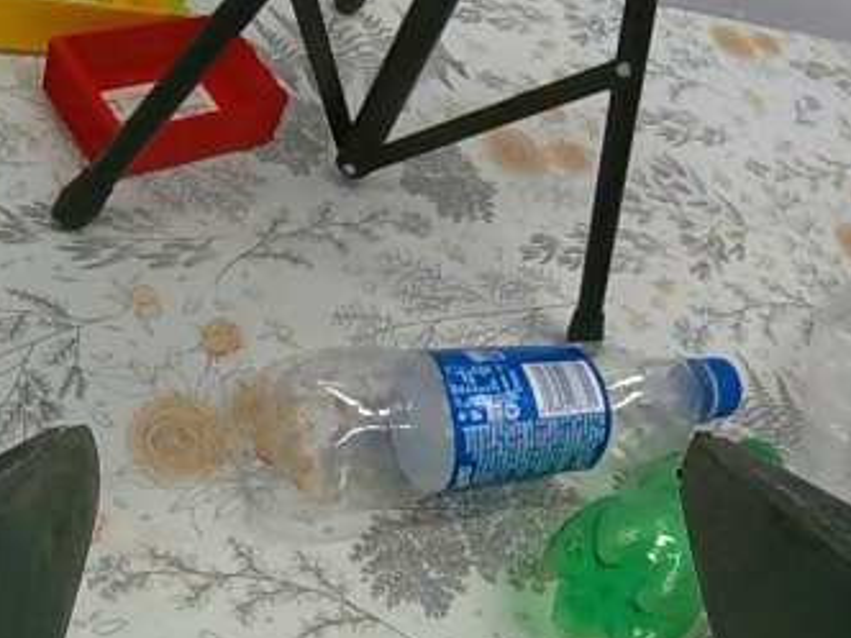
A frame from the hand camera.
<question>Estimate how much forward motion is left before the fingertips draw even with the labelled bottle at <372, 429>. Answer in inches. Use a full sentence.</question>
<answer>In the pointing direction, the distance still to close between the jaws and the labelled bottle at <372, 429> is 5.8 inches.</answer>
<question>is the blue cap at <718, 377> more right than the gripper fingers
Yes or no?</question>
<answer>Yes</answer>
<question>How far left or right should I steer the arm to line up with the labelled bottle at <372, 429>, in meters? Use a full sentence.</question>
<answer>Compared with the fingertips, the labelled bottle at <372, 429> sits off to the side by 0.010 meters to the left.</answer>
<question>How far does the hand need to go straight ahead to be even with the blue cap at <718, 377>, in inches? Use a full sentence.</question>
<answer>To be level with the blue cap at <718, 377>, the gripper must still advance 8.2 inches.</answer>
